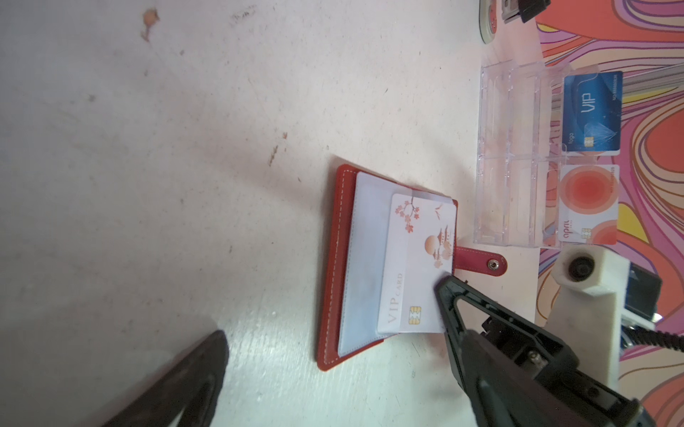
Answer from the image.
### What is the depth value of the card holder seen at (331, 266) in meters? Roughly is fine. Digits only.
0.13

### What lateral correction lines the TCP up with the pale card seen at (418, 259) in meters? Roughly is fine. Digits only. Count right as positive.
0.05

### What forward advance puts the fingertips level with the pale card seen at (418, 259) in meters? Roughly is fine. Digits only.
0.07

